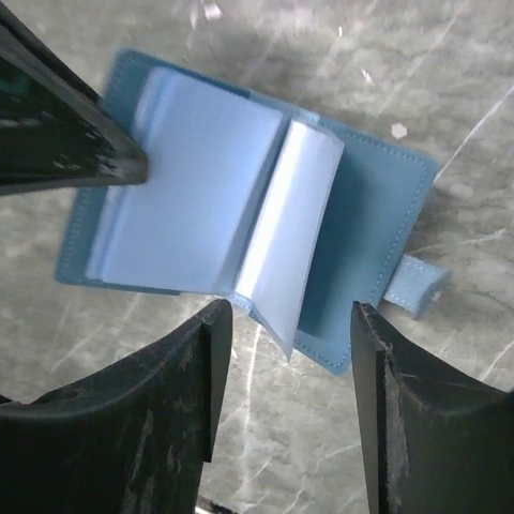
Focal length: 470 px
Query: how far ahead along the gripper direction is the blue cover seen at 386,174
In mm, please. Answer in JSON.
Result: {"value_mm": 67}
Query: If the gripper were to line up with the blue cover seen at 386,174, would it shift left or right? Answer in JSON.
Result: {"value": "right"}
